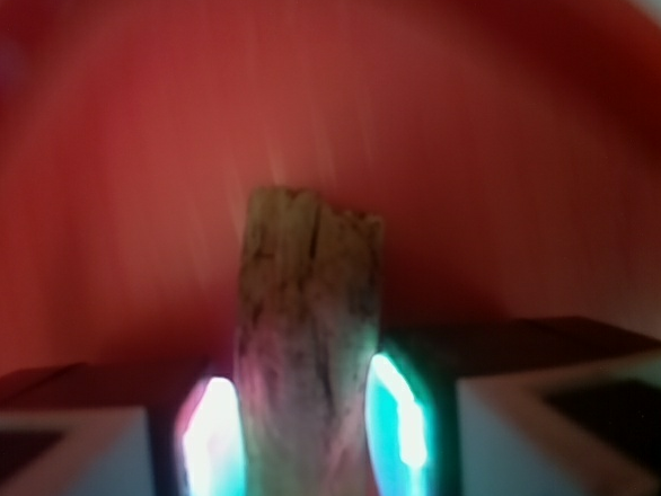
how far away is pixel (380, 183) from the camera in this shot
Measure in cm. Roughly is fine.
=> approximately 8 cm
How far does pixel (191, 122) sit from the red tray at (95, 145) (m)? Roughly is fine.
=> approximately 0.02 m
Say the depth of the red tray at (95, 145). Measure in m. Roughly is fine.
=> approximately 0.08 m
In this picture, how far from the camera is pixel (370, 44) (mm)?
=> approximately 80 mm
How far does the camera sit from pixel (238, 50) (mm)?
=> approximately 79 mm
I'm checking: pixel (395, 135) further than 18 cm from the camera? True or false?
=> false
